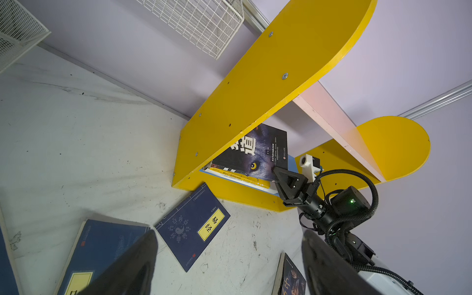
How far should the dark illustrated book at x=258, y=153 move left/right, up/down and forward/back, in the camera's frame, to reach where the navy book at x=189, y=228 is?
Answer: 0.18 m left / 0.19 m down / 0.02 m forward
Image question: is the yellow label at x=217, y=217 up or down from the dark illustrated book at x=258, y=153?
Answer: Down
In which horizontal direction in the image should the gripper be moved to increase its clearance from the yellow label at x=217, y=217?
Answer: Right
